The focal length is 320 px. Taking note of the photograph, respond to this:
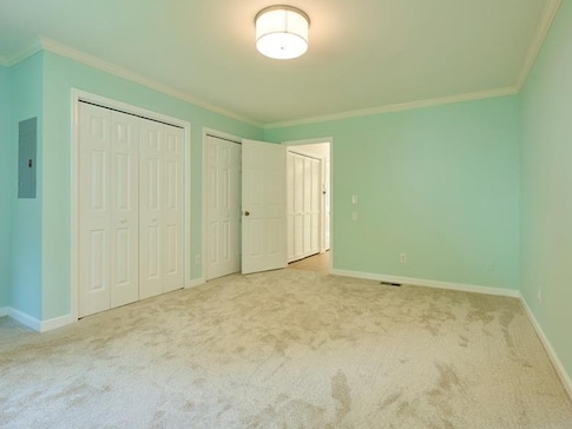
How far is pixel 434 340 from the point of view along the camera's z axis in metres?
2.51

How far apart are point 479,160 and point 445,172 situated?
39cm

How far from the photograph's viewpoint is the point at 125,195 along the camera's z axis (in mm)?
3297

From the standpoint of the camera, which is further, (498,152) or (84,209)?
(498,152)

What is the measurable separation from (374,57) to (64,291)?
11.2 ft

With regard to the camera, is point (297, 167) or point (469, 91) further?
point (297, 167)

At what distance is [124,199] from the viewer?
3.29 meters

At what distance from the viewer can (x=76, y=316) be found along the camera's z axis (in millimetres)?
2909

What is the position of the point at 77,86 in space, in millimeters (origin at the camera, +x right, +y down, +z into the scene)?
(-1870, -1153, 2839)

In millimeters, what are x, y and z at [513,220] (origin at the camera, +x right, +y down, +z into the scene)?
(2611, 70, 3577)

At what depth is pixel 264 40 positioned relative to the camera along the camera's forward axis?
212 centimetres

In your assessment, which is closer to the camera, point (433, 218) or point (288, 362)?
point (288, 362)

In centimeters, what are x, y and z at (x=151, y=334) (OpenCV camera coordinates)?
(-109, 97, 265)

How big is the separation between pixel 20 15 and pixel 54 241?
1.72m

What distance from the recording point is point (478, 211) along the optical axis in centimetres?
375

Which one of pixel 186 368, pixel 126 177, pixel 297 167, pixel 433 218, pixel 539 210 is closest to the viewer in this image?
pixel 186 368

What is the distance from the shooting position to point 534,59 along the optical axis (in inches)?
104

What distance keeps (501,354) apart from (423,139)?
2654mm

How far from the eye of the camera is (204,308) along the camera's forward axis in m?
3.26

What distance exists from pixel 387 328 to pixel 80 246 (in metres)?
2.84

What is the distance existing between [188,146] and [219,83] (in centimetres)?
90

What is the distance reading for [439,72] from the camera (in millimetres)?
3068

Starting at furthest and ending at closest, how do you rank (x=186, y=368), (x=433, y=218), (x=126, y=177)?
(x=433, y=218) > (x=126, y=177) > (x=186, y=368)
